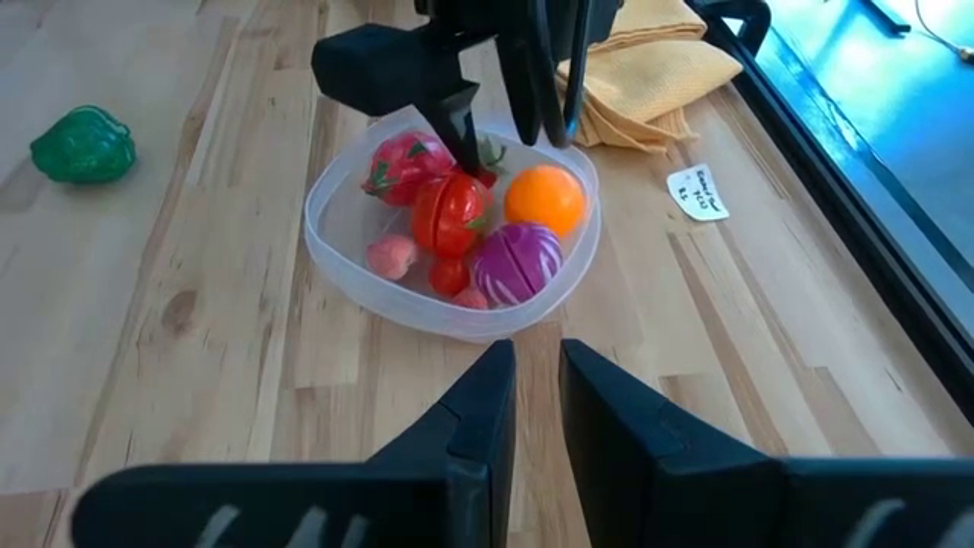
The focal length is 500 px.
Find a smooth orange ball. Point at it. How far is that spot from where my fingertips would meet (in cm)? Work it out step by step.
Where the fingertips would meet: pixel (543, 362), depth ≈ 10.9 cm
Smooth orange ball: pixel (545, 195), depth ≈ 32.5 cm
Forward = object depth − fingertip depth = 32.5 − 10.9 = 21.6 cm
Right of the fingertips ≈ 2.2 cm
Down from the fingertips ≈ -7.3 cm
Distance = √(forward² + right² + down²) = √(21.6² + 2.2² + (-7.3)²) = 22.9 cm
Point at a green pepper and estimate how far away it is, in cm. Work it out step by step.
Position in the image: (82, 152)
Edges: (52, 179), (119, 123)
Span in pixels = √((119 − 52)² + (179 − 123)²) = 87 px
Actual span ≈ 5.8 cm
Distance = focal length × actual span / span in pixels = 500 × 5.8 / 87 = 33.3 cm
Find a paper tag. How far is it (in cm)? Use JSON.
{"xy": [691, 184], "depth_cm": 41.1}
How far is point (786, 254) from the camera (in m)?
0.374
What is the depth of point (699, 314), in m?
0.335
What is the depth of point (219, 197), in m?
0.363
